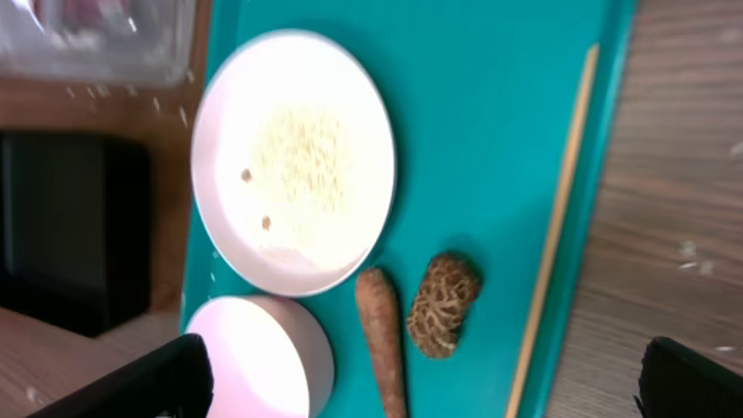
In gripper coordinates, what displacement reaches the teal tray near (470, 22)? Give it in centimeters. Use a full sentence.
Measured from the fingertips in the tool frame, the teal tray near (470, 22) lies 2.7 centimeters to the right, 5.2 centimeters up and 22.8 centimeters forward.
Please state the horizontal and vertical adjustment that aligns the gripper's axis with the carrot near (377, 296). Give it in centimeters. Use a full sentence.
The sideways and vertical offset from the gripper's axis to the carrot near (377, 296) is 3.1 centimeters to the left and 10.8 centimeters down.
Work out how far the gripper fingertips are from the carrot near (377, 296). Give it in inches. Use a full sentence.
The distance separating the carrot near (377, 296) from the fingertips is 7.9 inches.
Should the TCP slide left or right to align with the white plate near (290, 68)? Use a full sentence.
The lateral correction needed for the white plate near (290, 68) is to the left.
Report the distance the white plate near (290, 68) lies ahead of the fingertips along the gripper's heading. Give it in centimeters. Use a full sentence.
The fingertips would come level with the white plate near (290, 68) after a forward move of 25.9 centimeters.
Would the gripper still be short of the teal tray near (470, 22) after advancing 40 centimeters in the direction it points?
no
